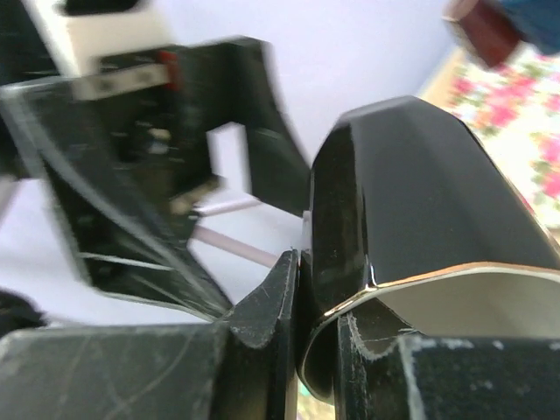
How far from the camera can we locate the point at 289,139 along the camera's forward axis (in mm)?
226

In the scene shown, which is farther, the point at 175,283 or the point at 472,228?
the point at 175,283

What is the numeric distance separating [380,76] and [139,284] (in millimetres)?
540

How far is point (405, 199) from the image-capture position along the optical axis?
0.101 m

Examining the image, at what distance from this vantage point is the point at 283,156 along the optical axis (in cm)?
22.6

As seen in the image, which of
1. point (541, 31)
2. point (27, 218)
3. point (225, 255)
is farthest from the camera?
point (225, 255)

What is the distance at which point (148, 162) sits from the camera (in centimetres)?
20.5

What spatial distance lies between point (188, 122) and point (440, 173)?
15.2 centimetres

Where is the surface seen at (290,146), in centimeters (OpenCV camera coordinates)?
(0.7, -3.7, 22.5)

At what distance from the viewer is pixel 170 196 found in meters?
0.222

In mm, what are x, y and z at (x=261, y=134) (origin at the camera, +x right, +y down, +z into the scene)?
(-11, -45, 230)

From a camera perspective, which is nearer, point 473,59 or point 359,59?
point 473,59

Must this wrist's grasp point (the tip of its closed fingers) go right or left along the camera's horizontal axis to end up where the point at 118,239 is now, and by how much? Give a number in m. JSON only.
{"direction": "left", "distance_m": 0.087}

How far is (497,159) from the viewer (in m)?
0.385

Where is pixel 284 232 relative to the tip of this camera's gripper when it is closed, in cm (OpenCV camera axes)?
(-0.3, 1.6, 60.7)

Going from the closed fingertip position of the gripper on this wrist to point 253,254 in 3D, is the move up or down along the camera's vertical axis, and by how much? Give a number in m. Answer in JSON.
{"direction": "down", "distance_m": 0.032}

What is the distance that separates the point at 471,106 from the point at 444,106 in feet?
0.168

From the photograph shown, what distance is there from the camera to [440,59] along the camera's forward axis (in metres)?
0.599

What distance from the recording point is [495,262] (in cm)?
8.4

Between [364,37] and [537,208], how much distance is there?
37.8 cm

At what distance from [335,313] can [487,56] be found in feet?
1.539

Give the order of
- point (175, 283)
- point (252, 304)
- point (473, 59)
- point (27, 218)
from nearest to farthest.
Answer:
1. point (252, 304)
2. point (175, 283)
3. point (473, 59)
4. point (27, 218)

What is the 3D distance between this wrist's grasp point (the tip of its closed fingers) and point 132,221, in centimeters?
7.9

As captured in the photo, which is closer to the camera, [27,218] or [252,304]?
[252,304]

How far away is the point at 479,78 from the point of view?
0.455m

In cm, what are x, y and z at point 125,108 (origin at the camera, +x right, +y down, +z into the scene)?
(-7.4, -4.9, 19.2)

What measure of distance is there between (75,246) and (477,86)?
1.532 ft
